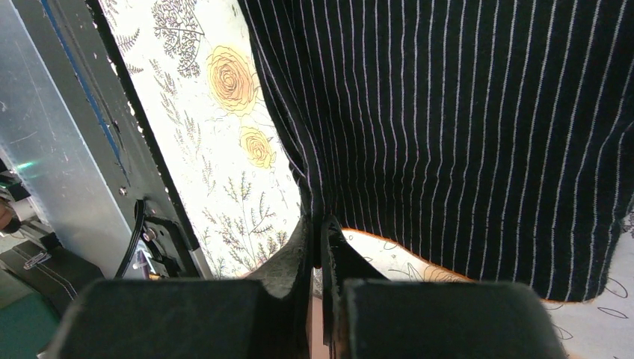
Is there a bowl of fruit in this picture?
No, there isn't one.
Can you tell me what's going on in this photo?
A dark gripper is holding a piece of striped cloth over a white surface with a floral pattern, with some equipment off to the left.
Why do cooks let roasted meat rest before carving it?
Resting helps the meat hold on to its juices when it is cut.
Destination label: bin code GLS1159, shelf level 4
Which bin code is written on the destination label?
The bin code is GLS1159.
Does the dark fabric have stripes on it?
Yes, it has thin pale stripes running along it.
How far do you reckon the point seen at (463, 134) is from the surface at (514, 165) in meters?
About 0.022 m
How much farther than the surface at (542, 63) is the surface at (459, 180) from the camera in meters?
About 0.032 m
